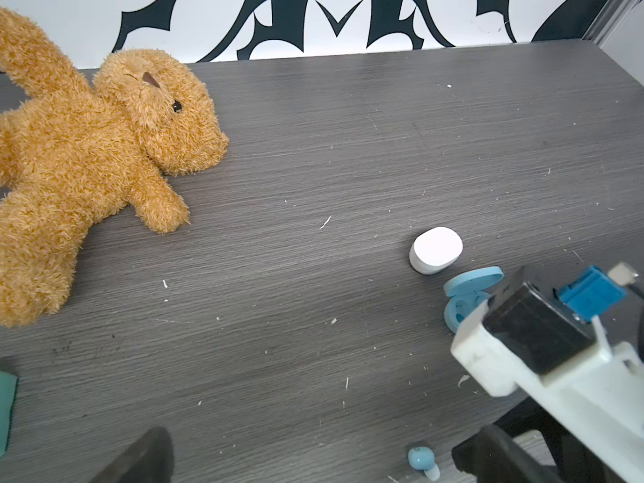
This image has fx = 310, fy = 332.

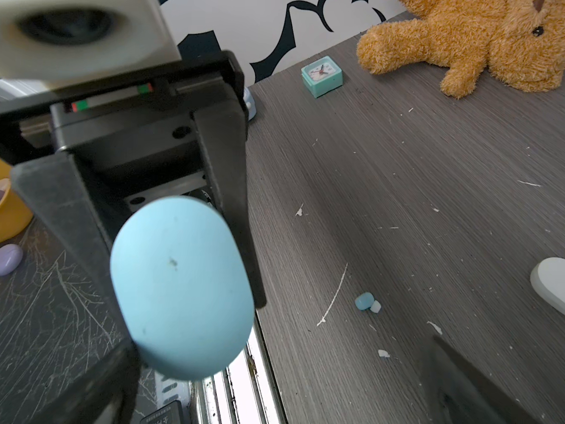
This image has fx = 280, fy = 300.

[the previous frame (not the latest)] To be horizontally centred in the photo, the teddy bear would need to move right.
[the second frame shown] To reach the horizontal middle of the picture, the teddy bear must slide left.
